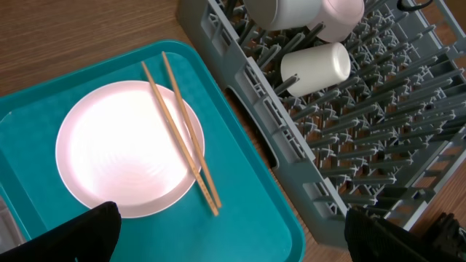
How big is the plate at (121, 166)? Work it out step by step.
Actual size ~ 17.8 cm
Edges: (87, 95), (145, 215)
Size in pixels = sqrt((145 - 87)**2 + (215 - 95)**2) = 133 px
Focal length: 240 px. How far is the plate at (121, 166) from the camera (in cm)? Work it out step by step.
Distance from the camera = focal length * actual size / size in pixels = 240 * 17.8 / 133 = 32.1 cm
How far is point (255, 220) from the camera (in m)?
0.368
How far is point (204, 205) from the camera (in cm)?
34.8
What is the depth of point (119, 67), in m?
0.352
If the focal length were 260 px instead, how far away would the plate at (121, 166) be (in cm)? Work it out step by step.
Distance from the camera = focal length * actual size / size in pixels = 260 * 17.8 / 133 = 34.8 cm
